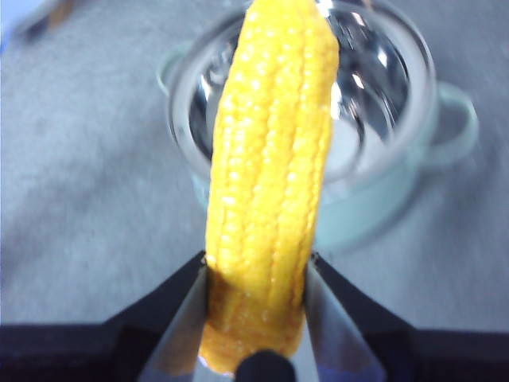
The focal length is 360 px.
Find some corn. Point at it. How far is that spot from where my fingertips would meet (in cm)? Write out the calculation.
Where the fingertips would meet: pixel (260, 259), depth ≈ 13.4 cm
Corn: pixel (270, 159), depth ≈ 10.8 cm
Forward = object depth - fingertip depth = 10.8 - 13.4 = -2.6 cm
Right of the fingertips ≈ 0.3 cm
Down from the fingertips ≈ -3.5 cm
Straight-line distance = sqrt(forward^2 + right^2 + down^2) = sqrt((-2.6)^2 + 0.3^2 + (-3.5)^2) = 4.4 cm
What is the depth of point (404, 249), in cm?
36.5
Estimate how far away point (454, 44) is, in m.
0.466
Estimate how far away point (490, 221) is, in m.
0.359
